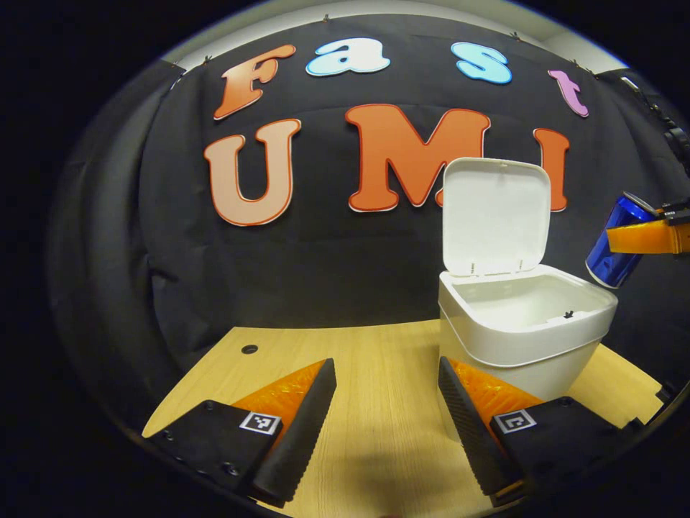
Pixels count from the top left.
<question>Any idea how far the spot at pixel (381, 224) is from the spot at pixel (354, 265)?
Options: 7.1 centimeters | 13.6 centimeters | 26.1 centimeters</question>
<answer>13.6 centimeters</answer>
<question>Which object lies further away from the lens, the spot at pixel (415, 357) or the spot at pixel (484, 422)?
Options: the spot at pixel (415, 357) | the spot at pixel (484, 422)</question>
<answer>the spot at pixel (415, 357)</answer>
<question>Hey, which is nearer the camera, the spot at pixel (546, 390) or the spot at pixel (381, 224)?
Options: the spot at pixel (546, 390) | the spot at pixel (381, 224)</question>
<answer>the spot at pixel (546, 390)</answer>
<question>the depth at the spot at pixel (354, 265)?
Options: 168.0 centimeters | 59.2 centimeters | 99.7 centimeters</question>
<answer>59.2 centimeters</answer>
